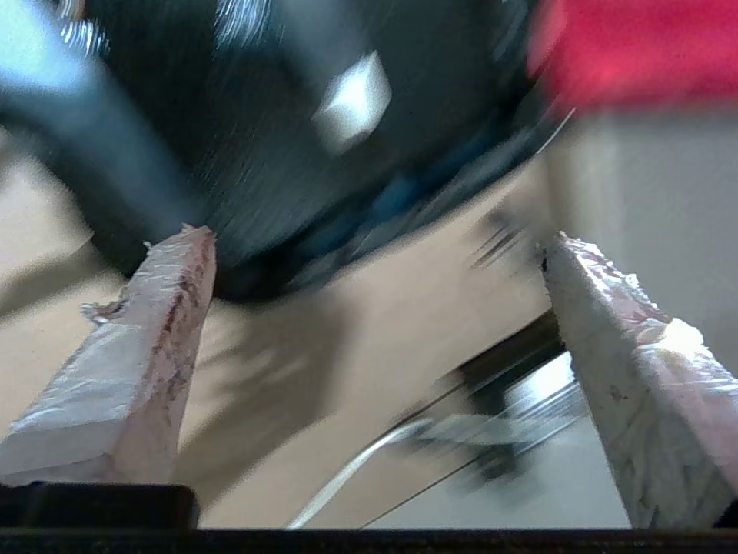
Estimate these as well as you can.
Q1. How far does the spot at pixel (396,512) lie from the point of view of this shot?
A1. 29.4 inches.

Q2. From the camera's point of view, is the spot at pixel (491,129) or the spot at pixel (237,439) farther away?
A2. The spot at pixel (237,439).

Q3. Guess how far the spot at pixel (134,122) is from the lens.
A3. 8.5 inches.

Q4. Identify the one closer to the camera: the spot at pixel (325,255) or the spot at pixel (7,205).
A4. The spot at pixel (325,255).

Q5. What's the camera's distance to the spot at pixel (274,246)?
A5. 10.6 inches.

